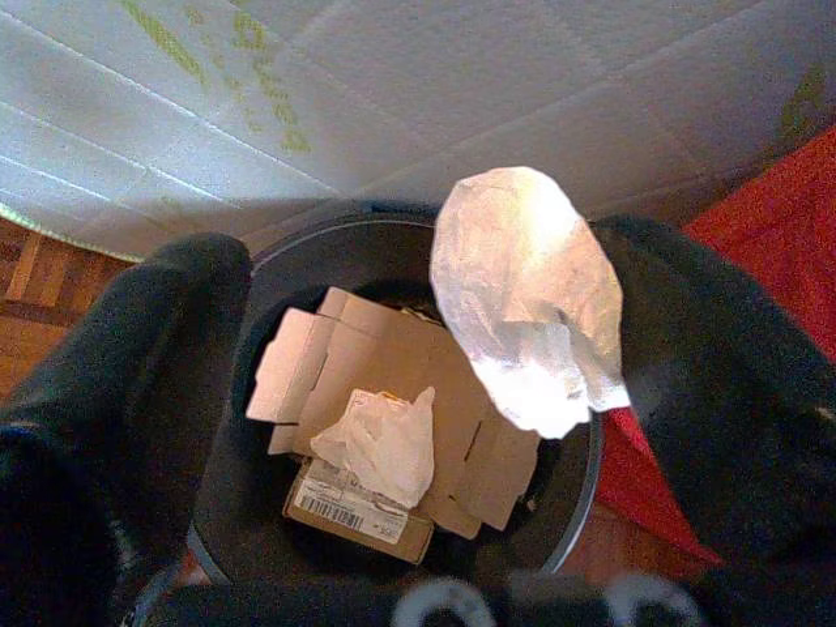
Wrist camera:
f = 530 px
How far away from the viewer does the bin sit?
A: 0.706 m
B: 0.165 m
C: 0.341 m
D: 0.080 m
C
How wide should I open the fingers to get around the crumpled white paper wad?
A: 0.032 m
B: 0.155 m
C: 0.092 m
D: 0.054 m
A
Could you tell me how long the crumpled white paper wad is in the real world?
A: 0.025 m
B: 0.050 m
B
